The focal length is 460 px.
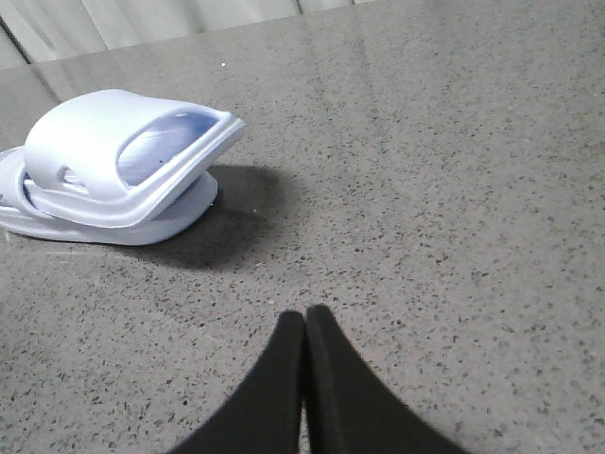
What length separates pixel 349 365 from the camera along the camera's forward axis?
8.5 cm

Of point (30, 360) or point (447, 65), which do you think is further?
point (447, 65)

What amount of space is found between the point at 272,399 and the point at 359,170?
0.25 m

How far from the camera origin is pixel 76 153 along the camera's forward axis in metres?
0.26

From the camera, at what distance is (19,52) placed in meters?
0.89

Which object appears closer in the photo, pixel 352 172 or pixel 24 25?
pixel 352 172

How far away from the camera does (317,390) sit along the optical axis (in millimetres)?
81

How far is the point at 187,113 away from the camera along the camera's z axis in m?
0.28

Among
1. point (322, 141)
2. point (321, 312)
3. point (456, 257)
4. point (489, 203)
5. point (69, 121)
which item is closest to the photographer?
point (321, 312)

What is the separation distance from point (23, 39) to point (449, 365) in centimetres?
97.2

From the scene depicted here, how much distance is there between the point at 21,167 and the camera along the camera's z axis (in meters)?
0.34

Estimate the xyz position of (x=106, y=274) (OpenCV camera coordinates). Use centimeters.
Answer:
(-13.3, 3.8, 31.1)

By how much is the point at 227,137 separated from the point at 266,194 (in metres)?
0.07

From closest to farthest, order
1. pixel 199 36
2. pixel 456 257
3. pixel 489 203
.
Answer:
pixel 456 257 < pixel 489 203 < pixel 199 36

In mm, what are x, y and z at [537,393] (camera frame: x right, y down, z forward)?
(86, 65, 173)

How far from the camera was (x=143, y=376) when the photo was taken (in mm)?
236

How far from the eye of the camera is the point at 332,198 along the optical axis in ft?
0.98

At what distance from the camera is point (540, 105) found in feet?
1.00

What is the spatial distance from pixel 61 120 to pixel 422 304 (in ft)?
0.75

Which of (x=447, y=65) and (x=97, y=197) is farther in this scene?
(x=447, y=65)

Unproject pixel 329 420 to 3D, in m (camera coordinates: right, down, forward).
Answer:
(0.003, 0.030, 0.068)

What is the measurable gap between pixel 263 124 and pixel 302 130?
4.7cm

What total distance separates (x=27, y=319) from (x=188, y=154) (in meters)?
0.17
